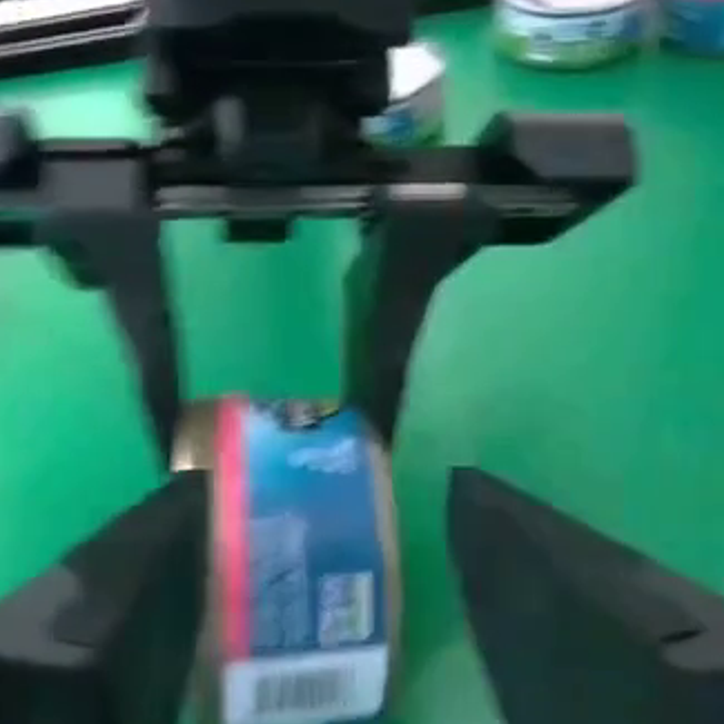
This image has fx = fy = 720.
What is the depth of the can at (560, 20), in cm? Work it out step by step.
Physical size: about 8.0 cm
Edges: (495, 20), (647, 20)
Apparent size = 647 - 495 = 152 px
Distance from the camera = focal length * physical size / apparent size = 720 * 8.0 / 152 = 37.9 cm
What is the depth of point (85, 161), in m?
0.171
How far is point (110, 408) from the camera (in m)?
0.290
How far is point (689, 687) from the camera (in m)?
0.054
